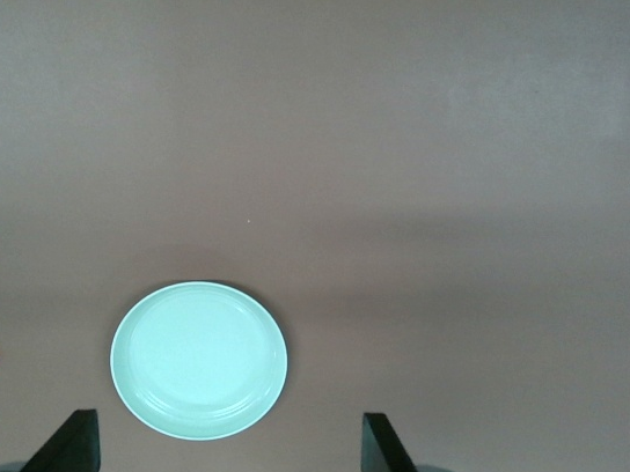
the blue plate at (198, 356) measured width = 196mm
